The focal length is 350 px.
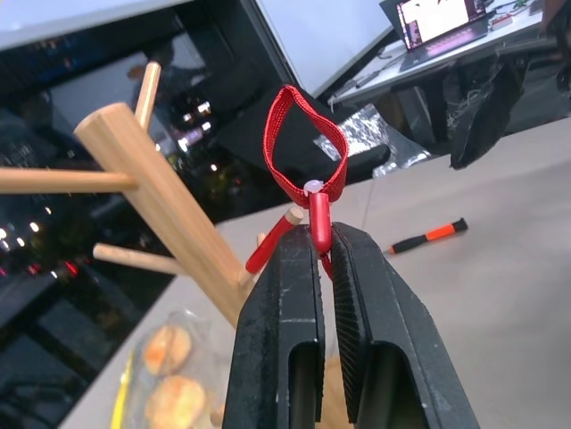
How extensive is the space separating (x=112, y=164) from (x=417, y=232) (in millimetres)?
374

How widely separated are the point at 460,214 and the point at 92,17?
42.39 inches

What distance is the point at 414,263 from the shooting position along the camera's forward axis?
404 millimetres

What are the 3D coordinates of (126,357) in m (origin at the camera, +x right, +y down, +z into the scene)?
(-0.248, 0.224, 0.548)

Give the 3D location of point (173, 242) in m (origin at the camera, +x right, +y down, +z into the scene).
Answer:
(-0.062, 0.015, 0.195)

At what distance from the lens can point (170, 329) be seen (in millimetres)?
456

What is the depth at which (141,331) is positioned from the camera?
2.005ft

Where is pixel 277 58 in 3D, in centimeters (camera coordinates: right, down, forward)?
(-3.3, -63.8, 143.3)

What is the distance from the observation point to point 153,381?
428mm

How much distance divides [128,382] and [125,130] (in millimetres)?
420

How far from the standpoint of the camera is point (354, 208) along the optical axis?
585mm

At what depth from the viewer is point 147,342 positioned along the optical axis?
494 mm

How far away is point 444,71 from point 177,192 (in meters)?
1.09

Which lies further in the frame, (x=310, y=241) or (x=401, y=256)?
(x=401, y=256)

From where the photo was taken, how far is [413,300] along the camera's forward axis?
7.0 cm

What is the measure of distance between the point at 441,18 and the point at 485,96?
1333 millimetres

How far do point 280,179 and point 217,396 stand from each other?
32.3 cm

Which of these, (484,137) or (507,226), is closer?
(484,137)

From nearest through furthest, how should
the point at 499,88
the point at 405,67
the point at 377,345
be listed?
the point at 377,345 → the point at 499,88 → the point at 405,67

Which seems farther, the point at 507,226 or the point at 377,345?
the point at 507,226

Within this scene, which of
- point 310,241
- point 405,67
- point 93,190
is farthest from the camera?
point 405,67

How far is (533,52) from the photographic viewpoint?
197 mm

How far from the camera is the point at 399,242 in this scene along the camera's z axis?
17.22 inches
